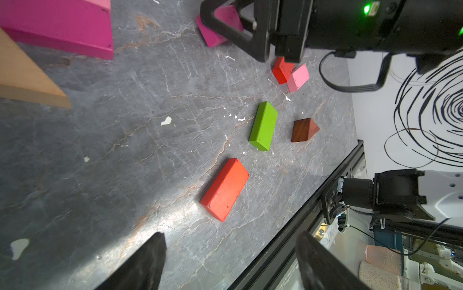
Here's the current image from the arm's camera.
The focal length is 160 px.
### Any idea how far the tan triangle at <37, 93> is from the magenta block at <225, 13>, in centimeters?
Approx. 18.0 cm

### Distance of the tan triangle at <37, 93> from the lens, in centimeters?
Approx. 8.5 cm

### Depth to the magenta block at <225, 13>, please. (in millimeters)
Approx. 184 mm

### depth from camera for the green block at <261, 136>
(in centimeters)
Approx. 21.6 cm

